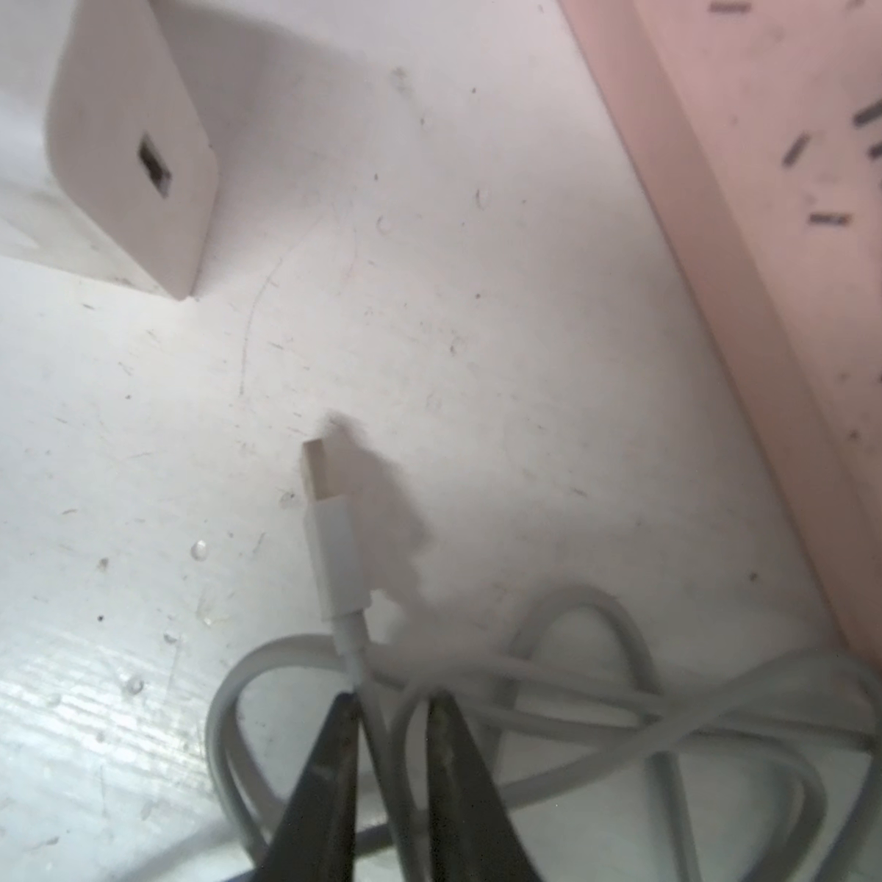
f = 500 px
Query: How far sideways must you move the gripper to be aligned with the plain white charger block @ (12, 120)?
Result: left: 4.5 cm
